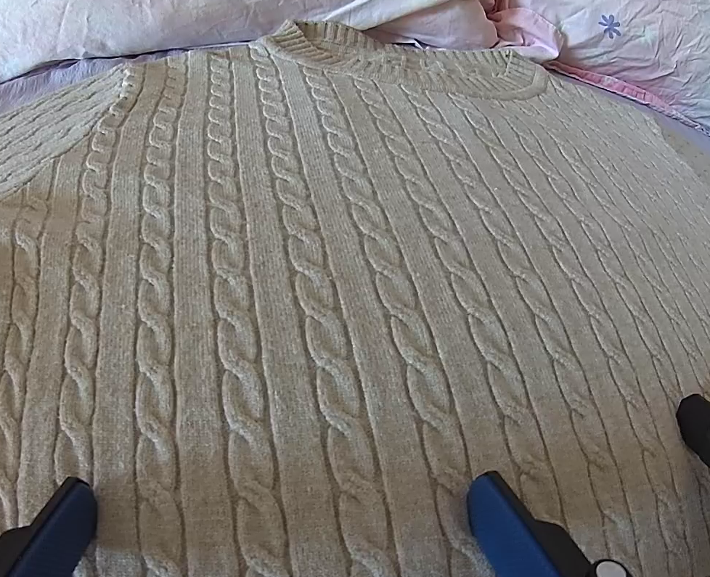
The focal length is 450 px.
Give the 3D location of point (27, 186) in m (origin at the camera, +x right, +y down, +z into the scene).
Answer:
(-0.148, -0.055, 0.164)

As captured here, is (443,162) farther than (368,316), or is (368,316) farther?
(443,162)

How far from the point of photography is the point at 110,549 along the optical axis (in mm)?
84

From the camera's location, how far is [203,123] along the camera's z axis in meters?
0.207

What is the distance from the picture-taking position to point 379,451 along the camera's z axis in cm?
11.2

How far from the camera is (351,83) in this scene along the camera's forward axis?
0.249 meters

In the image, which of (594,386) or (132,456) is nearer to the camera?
(132,456)

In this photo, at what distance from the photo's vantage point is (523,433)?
0.120 m

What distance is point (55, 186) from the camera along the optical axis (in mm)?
164

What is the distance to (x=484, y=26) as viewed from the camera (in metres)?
0.318

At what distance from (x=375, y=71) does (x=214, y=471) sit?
0.835 ft

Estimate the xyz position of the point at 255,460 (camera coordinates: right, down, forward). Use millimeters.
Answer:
(-25, 44, 106)

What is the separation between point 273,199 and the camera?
17.1 cm

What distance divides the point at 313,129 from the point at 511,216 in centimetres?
10.0

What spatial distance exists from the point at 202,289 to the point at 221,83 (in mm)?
164

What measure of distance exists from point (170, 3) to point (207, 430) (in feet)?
0.975

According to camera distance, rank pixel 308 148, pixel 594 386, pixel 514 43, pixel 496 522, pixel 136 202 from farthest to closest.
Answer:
pixel 514 43 → pixel 308 148 → pixel 136 202 → pixel 594 386 → pixel 496 522

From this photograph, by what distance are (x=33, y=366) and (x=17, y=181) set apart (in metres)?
0.115

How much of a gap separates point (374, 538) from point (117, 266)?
12.1 cm

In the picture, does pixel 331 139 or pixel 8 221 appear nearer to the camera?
pixel 8 221

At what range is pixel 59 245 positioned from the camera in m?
0.141

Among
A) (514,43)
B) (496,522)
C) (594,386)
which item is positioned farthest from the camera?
(514,43)

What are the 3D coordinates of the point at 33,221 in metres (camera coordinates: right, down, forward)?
(-0.128, -0.033, 0.147)
